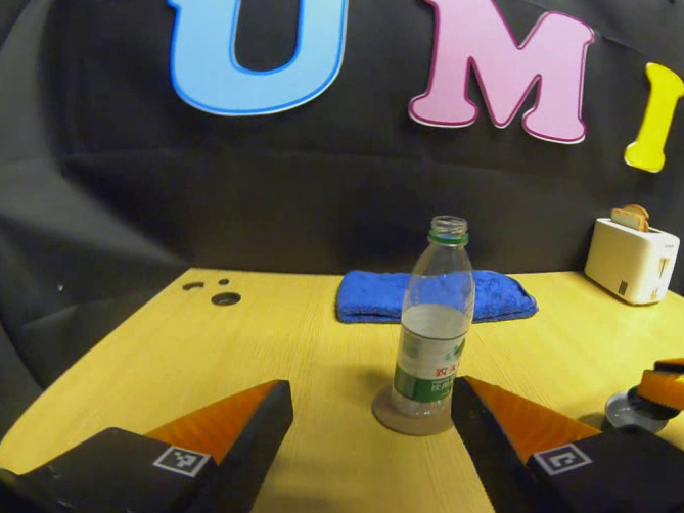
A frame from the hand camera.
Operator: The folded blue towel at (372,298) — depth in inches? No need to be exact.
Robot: The depth is 16 inches.
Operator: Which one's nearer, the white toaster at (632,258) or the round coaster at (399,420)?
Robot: The round coaster is nearer the lens.
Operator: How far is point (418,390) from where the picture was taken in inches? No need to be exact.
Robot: Looks like 8 inches.
